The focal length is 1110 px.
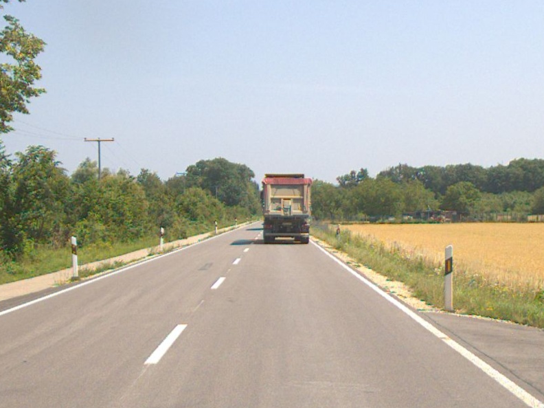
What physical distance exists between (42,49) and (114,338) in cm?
2531

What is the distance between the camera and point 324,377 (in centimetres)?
1055

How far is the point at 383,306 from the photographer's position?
1870 cm

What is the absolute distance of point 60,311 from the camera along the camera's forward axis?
62.3ft

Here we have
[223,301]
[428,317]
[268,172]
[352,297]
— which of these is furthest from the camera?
[268,172]

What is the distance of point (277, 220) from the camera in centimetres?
5904

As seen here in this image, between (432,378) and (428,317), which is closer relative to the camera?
(432,378)

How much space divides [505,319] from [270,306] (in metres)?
3.91

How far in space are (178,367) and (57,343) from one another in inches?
125

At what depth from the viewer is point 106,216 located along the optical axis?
66.6m

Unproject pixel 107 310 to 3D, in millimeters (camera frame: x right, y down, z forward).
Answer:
(-2747, 1705, 18590)

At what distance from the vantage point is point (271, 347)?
12854 mm

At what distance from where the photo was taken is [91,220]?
5786 cm

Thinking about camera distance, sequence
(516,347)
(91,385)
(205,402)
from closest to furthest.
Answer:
(205,402) < (91,385) < (516,347)

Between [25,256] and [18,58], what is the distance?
7622 millimetres

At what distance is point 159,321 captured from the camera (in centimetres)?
1595

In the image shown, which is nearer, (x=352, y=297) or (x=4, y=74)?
(x=352, y=297)

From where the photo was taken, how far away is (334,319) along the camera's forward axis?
16174mm

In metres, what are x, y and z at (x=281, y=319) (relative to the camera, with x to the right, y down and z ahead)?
(0.14, 1.62, 16.35)

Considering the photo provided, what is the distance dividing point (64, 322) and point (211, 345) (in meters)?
4.42

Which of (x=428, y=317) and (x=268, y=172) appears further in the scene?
(x=268, y=172)

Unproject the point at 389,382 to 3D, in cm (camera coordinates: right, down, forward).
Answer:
(108, 156, 1014)

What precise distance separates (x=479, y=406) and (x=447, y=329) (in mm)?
6017
